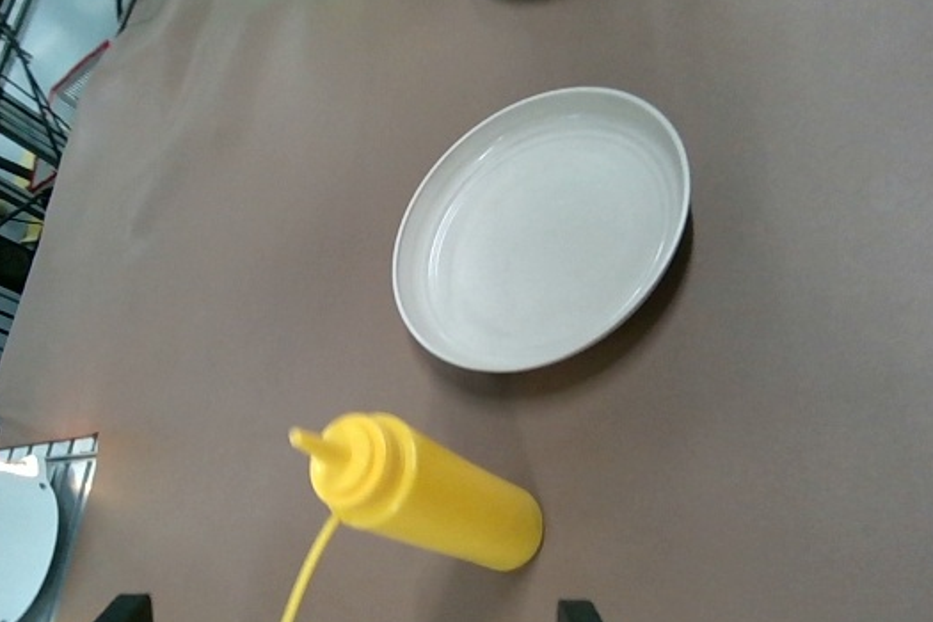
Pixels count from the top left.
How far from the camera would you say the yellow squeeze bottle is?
261 millimeters
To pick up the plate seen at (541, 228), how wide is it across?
196 millimeters
